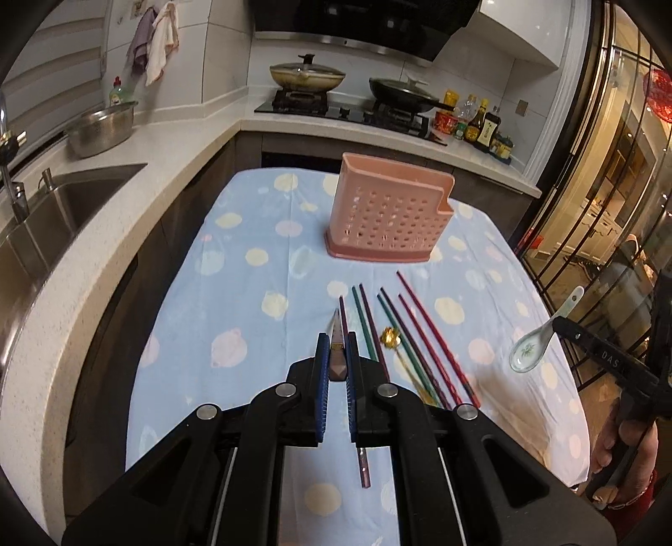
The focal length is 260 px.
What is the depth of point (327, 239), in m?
0.416
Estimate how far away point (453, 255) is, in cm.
46.7
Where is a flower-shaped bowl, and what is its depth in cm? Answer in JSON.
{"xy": [391, 338], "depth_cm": 30.4}
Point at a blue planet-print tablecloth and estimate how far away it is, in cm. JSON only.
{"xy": [251, 294], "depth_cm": 31.7}
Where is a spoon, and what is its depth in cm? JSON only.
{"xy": [542, 336], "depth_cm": 20.9}
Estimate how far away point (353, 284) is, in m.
0.365
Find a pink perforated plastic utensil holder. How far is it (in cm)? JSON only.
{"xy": [389, 214], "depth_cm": 34.6}
